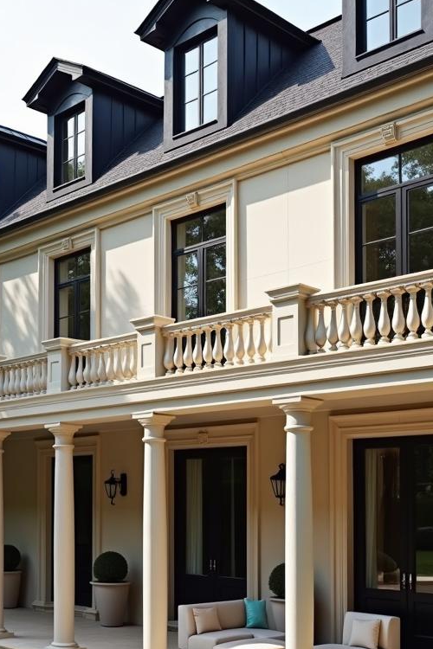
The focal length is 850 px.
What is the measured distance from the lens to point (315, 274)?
478 inches

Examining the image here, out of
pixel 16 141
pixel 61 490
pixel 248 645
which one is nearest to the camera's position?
pixel 248 645

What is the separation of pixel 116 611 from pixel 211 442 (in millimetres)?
3804

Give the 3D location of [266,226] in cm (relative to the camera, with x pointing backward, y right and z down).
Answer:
(-1291, 74, -145)

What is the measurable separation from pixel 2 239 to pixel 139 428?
540 centimetres

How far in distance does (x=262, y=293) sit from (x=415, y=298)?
3.56 metres

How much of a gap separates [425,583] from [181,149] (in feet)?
25.9

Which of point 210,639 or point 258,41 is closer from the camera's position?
point 210,639

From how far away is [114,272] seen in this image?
15.5 metres

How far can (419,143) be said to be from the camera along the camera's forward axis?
11329 mm

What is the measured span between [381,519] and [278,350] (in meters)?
3.46

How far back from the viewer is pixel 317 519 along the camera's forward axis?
40.4ft

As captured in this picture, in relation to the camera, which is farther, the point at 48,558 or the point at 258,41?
the point at 48,558

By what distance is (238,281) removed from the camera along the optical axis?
1315 centimetres

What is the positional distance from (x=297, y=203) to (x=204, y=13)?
13.2ft

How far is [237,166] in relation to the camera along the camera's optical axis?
43.5 feet

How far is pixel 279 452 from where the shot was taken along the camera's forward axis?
13.1 meters

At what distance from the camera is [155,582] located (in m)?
11.2

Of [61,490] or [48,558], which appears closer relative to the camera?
[61,490]

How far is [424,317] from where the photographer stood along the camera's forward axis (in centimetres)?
872

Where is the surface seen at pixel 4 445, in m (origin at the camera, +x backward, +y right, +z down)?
(-18.80, -4.74, 2.70)

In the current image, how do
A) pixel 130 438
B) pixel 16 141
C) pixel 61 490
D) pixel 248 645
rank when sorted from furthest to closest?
pixel 16 141, pixel 130 438, pixel 61 490, pixel 248 645

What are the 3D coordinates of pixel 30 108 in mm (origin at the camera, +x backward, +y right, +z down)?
(-17463, -3722, -4296)
